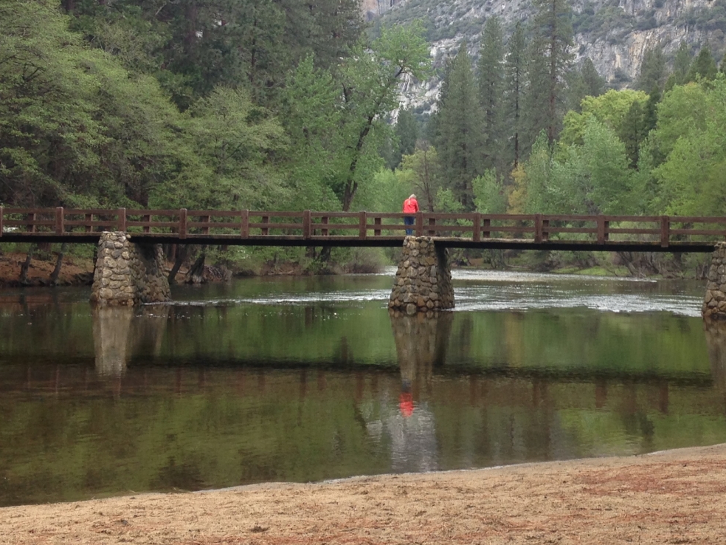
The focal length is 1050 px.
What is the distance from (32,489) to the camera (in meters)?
10.0

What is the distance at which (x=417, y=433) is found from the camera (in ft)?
43.2

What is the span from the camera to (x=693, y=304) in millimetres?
35314

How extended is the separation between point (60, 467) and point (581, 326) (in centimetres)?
1876

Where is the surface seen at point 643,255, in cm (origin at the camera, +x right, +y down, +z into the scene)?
(1635, -100, 5989)

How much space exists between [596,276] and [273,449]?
155 ft

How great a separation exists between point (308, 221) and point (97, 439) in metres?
20.5

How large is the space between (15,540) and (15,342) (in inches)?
649

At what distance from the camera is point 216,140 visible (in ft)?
143

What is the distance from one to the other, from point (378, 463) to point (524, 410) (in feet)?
13.9

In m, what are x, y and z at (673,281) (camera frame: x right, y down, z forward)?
(15.41, 0.47, 51.04)

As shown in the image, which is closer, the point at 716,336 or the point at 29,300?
the point at 716,336

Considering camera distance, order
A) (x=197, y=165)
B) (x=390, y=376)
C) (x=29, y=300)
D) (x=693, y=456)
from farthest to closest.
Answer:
(x=197, y=165) → (x=29, y=300) → (x=390, y=376) → (x=693, y=456)

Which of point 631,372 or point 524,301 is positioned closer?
point 631,372

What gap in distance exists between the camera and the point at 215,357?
20971 millimetres

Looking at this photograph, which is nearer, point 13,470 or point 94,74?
point 13,470

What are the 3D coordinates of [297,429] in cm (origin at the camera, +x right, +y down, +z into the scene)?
(-80, 197, 1351)

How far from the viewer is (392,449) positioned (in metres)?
12.1

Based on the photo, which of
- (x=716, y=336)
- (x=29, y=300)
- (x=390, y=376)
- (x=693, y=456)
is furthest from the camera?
(x=29, y=300)

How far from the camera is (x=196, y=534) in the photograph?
7.03m

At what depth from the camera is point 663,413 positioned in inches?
574

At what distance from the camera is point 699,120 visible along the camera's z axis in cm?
6386

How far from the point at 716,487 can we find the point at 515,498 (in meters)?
1.54
